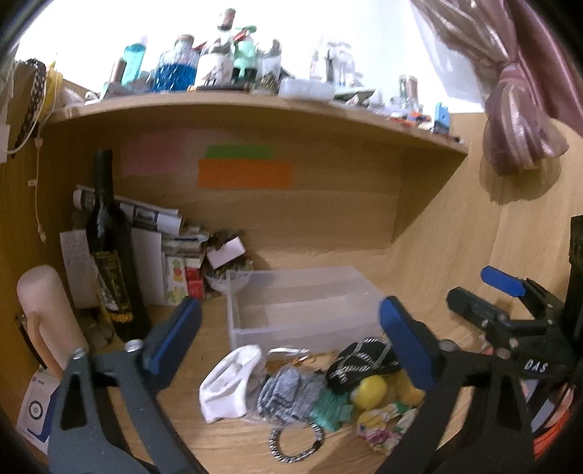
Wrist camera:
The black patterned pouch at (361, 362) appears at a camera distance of 26 cm.
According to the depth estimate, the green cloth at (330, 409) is 20 cm from the camera.
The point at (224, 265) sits 44 cm from the camera.
